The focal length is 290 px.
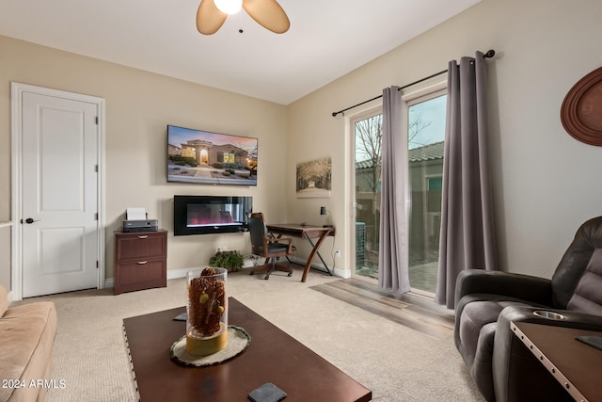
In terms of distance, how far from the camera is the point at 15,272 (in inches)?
128

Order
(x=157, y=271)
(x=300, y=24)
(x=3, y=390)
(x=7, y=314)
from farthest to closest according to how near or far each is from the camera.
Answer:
(x=157, y=271), (x=300, y=24), (x=7, y=314), (x=3, y=390)

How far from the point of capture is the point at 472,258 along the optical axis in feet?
8.39

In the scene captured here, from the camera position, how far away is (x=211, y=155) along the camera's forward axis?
177 inches

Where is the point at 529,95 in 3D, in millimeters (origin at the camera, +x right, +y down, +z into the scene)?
(1842, -851, 2361)

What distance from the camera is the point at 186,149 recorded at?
14.1 ft

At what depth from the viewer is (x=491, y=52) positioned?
254cm

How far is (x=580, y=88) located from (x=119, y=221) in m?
4.85

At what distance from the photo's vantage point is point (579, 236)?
1.83 meters

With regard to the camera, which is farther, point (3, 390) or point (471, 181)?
point (471, 181)

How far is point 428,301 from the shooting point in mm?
3111

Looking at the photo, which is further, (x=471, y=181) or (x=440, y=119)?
(x=440, y=119)

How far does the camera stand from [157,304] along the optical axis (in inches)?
123

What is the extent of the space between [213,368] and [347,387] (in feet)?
1.68

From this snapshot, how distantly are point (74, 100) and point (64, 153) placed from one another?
26.5 inches

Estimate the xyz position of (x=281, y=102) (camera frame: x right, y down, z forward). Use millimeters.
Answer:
(-351, -1797, 5320)

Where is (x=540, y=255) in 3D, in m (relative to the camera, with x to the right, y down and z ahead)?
(1.88, 0.43, 2.30)

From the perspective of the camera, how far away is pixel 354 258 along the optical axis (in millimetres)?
4219

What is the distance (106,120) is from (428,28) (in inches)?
157

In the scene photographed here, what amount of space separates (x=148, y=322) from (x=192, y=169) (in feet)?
10.1

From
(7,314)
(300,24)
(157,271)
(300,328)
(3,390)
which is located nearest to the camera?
(3,390)

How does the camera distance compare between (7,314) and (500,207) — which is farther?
(500,207)

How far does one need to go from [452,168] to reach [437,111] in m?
0.84
